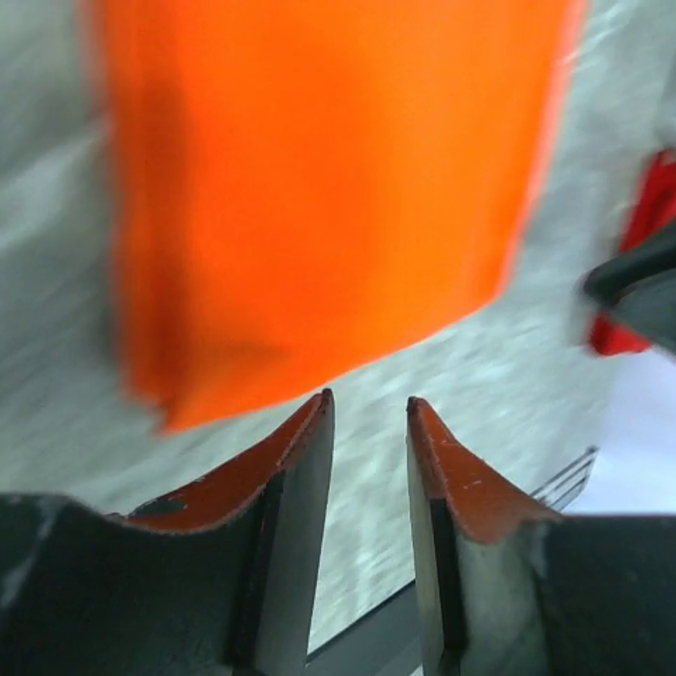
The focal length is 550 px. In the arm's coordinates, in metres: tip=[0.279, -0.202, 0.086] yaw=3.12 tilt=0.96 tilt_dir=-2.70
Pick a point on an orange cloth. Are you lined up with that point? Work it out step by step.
Orange cloth: pixel (331, 161)
Going straight down, the gripper lands at: (233, 341)
Error right in the image ≈ 0.044 m
Error up in the image ≈ 0.052 m
Image right, in the arm's axes = (cos(yaw), sin(yaw)) = (cos(3.12), sin(3.12)) = (-1.000, 0.022)
Image up, in the arm's axes = (-sin(yaw), cos(yaw)) = (-0.022, -1.000)
Move = error right · image right + error up · image up = 0.044 · (-1.000, 0.022) + 0.052 · (-0.022, -1.000) = (-0.045, -0.051) m
Goal = tip + move = (0.279, -0.202) + (-0.045, -0.051) = (0.234, -0.253) m
Length of the move = √((-0.045)² + (-0.051)²) = 0.068 m
Lined up (within 0.02 m)? 0.068 ≥ 0.02, so no
